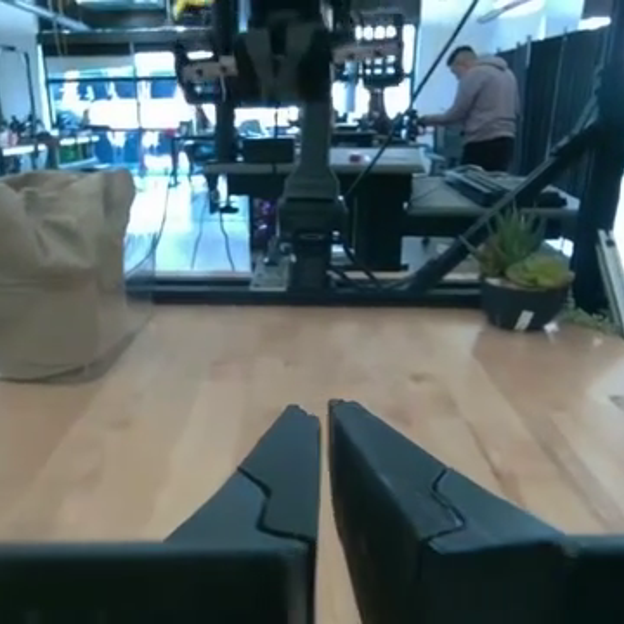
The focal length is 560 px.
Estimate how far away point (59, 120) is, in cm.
447.2
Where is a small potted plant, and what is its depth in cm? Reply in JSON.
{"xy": [527, 276], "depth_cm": 65.3}
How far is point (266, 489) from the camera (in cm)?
6.9
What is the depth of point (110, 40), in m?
4.347
